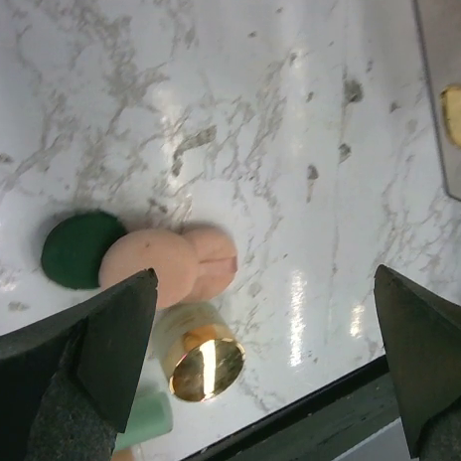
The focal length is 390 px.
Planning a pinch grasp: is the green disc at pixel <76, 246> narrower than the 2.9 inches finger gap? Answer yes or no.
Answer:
yes
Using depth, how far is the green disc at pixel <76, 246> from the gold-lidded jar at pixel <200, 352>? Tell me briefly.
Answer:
Close to 4.1 inches.
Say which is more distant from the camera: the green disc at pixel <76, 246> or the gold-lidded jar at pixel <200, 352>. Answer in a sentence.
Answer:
It's the gold-lidded jar.
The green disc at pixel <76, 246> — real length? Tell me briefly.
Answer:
around 1.9 inches
